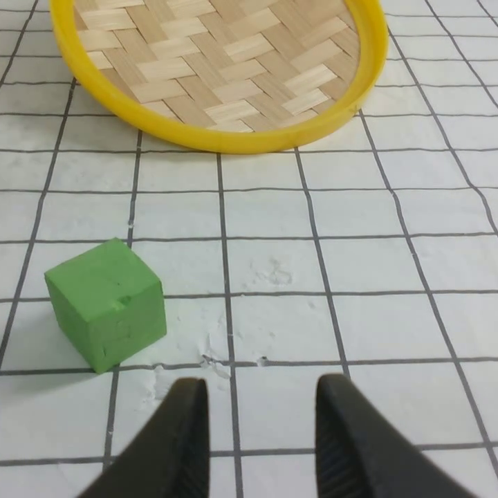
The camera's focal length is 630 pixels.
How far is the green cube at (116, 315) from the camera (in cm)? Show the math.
Physical size ≈ 4.6 cm
Edges: (80, 255), (138, 350)
Size in pixels = sqrt((138 - 80)^2 + (350 - 255)^2) = 111 px
Depth = focal length * physical size / size in pixels = 630 * 4.6 / 111 = 26.1 cm
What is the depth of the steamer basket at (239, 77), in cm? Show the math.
Physical size ≈ 19.4 cm
Edges: (75, 76), (377, 76)
Size in pixels = 377 - 75 = 302 px
Depth = focal length * physical size / size in pixels = 630 * 19.4 / 302 = 40.5 cm
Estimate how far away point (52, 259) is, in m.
0.308
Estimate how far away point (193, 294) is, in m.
0.293
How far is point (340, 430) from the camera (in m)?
0.094
